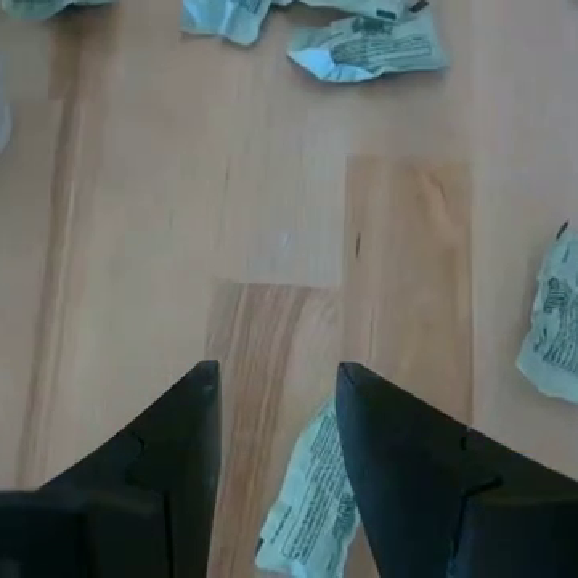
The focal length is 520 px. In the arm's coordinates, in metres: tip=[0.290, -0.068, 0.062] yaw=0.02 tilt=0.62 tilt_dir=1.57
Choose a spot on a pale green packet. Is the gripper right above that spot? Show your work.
Pale green packet: pixel (354, 50)
Spot straight below the gripper: (262, 403)
Error right in the picture: about 0.033 m
Error up in the picture: about 0.119 m
Picture right, in the arm's axes = (cos(yaw), sin(yaw)) = (cos(0.02), sin(0.02)) = (1.000, 0.020)
Picture up, in the arm's axes = (-sin(yaw), cos(yaw)) = (-0.020, 1.000)
Move = error right * picture right + error up * picture up = 0.033 * (1.000, 0.020) + 0.119 * (-0.020, 1.000) = (0.031, 0.120) m
Target = tip + move = (0.290, -0.068) + (0.031, 0.120) = (0.321, 0.052) m
Length of the move = sqrt(0.031^2 + 0.120^2) = 0.124 m
Lined up (within 0.02 m)? 0.124 >= 0.02, so no
